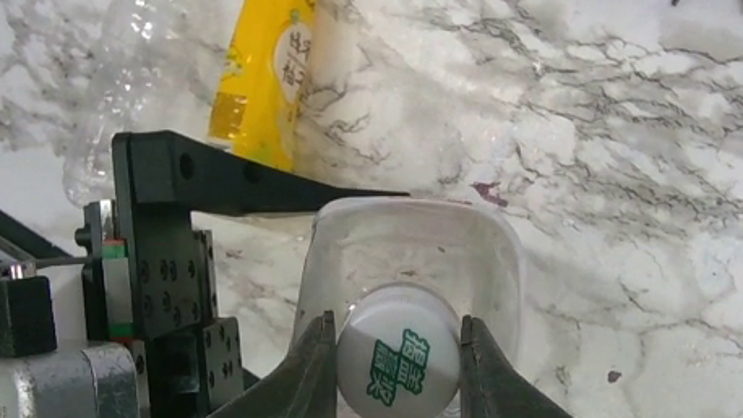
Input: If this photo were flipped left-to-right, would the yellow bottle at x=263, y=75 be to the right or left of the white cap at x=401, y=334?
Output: right
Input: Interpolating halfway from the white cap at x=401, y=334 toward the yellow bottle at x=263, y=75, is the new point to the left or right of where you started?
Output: left
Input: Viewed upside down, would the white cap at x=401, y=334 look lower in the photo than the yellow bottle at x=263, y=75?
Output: no
